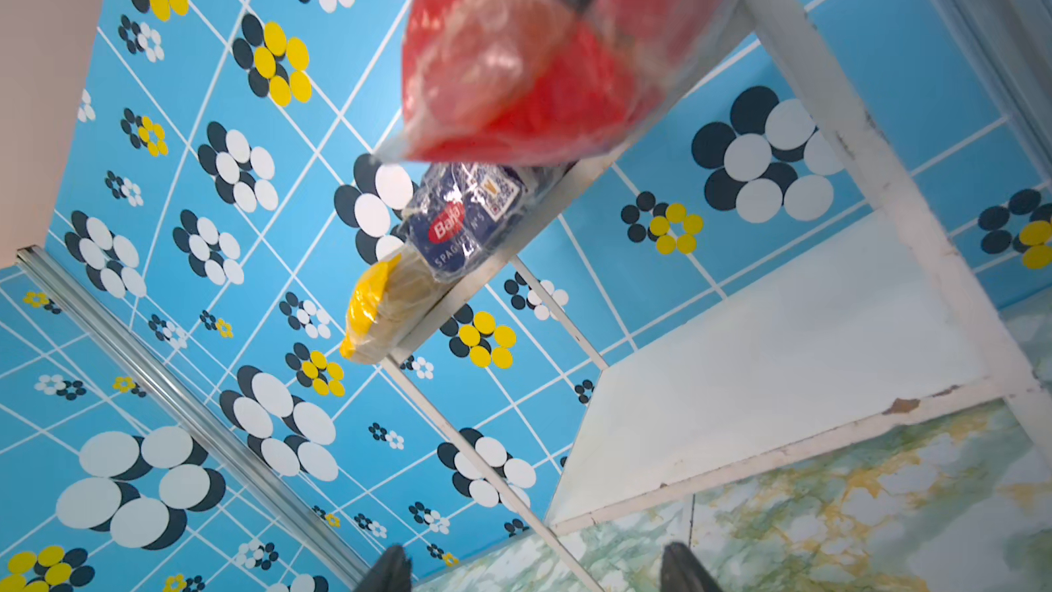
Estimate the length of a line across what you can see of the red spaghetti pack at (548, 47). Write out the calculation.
True size ≈ 5.4 cm
Edge pixels: (402, 47), (698, 47)
Apparent size = 698 − 402 = 296 px
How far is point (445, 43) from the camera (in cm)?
7.4
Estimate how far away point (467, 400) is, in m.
0.689
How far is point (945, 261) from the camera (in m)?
0.165
